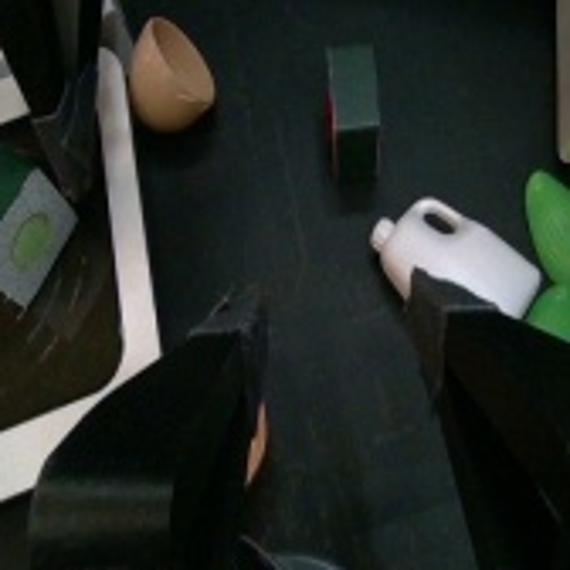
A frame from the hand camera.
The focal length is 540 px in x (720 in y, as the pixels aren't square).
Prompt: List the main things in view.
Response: Gripper fingers, white jug, green objects, dark green box, tan cup-like piece, white-rimmed tray, box in the tray

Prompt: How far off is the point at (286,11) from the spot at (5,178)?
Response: 15.0 cm

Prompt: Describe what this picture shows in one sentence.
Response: A black two-fingered gripper reaches over a dark surface with toy items on it, including a white jug, a small dark green box and a tan cup-like piece, with a white-rimmed tray at the left.

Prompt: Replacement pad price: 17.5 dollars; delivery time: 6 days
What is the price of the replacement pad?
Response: 17.5 dollars

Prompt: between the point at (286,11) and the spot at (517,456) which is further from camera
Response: the point at (286,11)

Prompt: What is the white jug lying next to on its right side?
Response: The white jug is next to bright green objects.

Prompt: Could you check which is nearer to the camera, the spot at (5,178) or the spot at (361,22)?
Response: the spot at (5,178)

